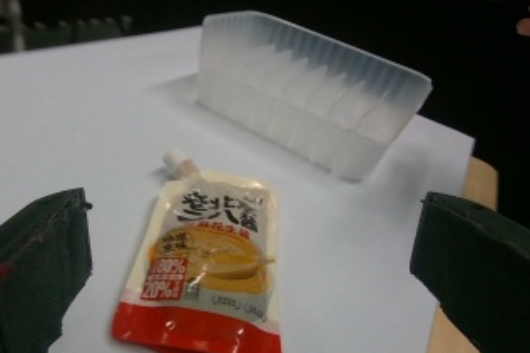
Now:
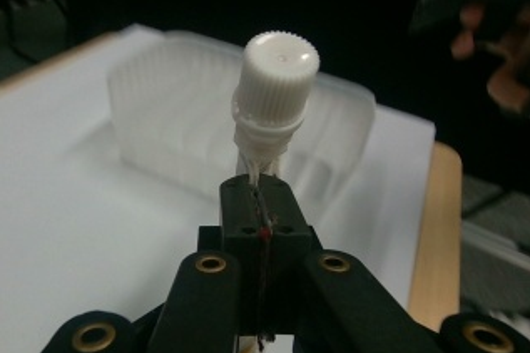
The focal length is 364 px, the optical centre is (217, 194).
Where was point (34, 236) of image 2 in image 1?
[121, 134]
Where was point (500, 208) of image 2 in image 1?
hidden
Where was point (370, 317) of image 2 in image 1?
on the gripper
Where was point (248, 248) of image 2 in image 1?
on the gripper
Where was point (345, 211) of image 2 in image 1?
[391, 176]
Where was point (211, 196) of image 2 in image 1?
[275, 139]
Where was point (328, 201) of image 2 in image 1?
[384, 146]
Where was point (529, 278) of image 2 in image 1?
out of view
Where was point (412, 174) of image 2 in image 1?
[451, 166]
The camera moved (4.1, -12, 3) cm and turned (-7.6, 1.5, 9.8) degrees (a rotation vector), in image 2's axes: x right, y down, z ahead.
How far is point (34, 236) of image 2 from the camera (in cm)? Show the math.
Match in image 1: (121, 134)
Lens distortion: small
Without the rotation = (121, 134) rotated by (7.6, -1.5, -9.8) degrees = (94, 102)
Shift in y = 102 - 236 = -134 px
Pixels from centre = 102 - 194 = -92 px
Depth = (focal length * move down - pixels from centre * move ahead) / shift = (364 * (-12) - (-92) * 3) / (-134) = (-4368 - (-276)) / (-134) = -4092 / (-134) = 30.5 cm
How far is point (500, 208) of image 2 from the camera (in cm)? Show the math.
Match in image 1: hidden, so can't triangulate
Depth ≈ 134.5 cm
